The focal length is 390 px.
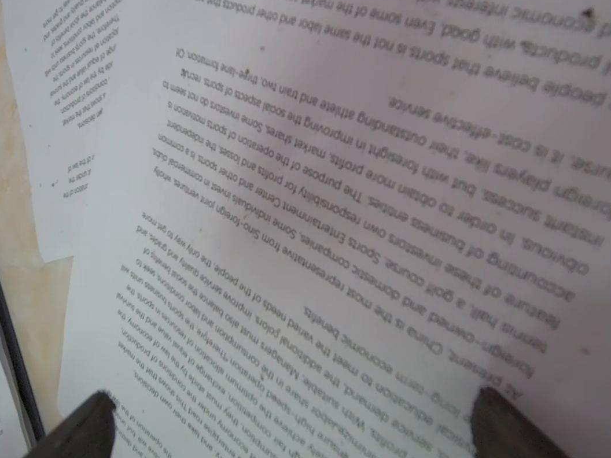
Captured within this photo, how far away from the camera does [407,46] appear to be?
0.10 metres

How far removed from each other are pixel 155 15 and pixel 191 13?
2.0 cm

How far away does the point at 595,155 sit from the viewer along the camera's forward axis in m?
0.08

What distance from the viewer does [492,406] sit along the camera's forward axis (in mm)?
91

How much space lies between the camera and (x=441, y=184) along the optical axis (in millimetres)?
99

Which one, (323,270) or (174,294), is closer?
(323,270)

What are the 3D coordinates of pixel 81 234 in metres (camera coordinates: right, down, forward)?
(-0.109, 0.002, 0.187)

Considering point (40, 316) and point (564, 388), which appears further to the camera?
point (40, 316)

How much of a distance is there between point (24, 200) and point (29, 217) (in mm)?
10

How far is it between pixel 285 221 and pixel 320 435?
0.209ft

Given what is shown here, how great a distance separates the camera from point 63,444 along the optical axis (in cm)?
7.7

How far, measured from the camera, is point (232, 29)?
0.415 ft

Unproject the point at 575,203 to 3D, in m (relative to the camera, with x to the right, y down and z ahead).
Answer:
(0.058, -0.006, 0.086)

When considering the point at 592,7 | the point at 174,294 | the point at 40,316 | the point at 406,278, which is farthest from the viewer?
the point at 40,316

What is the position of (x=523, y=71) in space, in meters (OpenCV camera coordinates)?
(0.049, -0.033, 0.087)

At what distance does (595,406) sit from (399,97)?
0.08 m

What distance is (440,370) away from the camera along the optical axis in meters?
0.11

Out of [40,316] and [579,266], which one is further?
[40,316]

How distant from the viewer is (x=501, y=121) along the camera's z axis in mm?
91

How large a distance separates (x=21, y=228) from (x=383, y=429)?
22.0cm

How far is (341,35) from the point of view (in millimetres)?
107

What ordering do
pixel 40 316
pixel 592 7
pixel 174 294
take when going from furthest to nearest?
pixel 40 316 → pixel 174 294 → pixel 592 7
